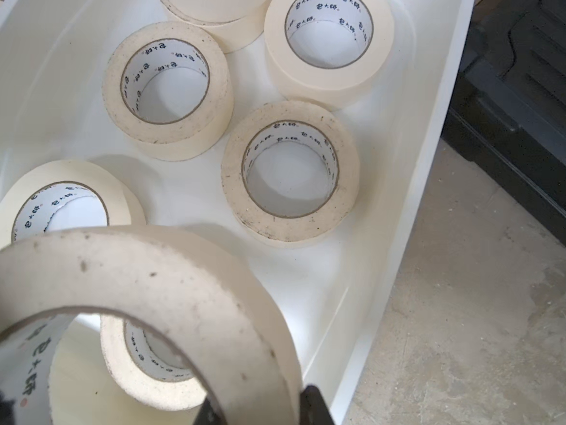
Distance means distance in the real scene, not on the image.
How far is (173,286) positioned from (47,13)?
0.996ft

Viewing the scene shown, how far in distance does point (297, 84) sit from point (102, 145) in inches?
7.68

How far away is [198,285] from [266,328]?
1.9cm

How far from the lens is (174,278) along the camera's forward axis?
3.03 inches

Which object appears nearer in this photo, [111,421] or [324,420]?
[324,420]

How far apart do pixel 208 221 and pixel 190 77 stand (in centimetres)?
14.1

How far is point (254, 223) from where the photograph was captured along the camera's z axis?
261mm

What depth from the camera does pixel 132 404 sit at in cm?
24.7

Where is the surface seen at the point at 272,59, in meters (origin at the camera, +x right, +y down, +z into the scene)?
(-0.010, -0.127, 0.296)

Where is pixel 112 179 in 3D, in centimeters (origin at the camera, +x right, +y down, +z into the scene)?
(-14.3, -2.5, 26.5)

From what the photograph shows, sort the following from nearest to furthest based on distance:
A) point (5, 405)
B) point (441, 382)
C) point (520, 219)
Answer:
point (5, 405), point (441, 382), point (520, 219)

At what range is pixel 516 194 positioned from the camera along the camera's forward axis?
0.994 ft

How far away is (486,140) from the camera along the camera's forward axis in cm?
28.0

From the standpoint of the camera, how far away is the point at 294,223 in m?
0.262

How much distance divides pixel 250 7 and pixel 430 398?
1.152ft

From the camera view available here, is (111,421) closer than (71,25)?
Yes

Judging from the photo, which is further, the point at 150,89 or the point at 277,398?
the point at 150,89

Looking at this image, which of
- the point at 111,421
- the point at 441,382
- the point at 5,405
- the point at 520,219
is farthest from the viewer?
the point at 520,219

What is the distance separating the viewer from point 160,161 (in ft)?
1.012

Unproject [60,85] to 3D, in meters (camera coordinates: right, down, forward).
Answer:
(-0.207, -0.109, 0.291)

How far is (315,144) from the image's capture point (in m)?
0.303

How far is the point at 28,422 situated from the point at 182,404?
14.3 centimetres

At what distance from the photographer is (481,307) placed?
0.968 ft
